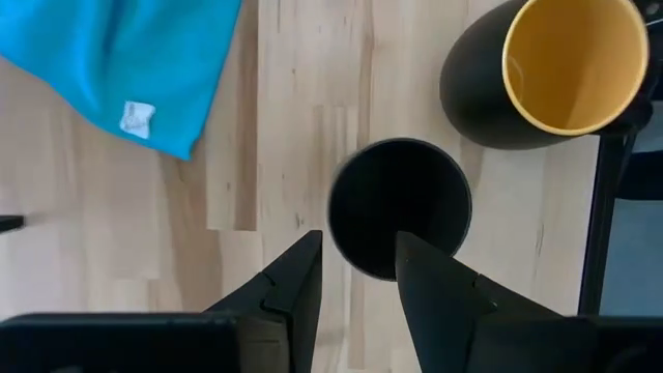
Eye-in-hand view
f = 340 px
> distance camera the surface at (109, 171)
around 11.6 inches
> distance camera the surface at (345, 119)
around 11.8 inches
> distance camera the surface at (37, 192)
around 11.6 inches
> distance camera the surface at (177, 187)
around 11.8 inches
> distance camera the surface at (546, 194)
around 12.5 inches
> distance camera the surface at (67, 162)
around 11.6 inches
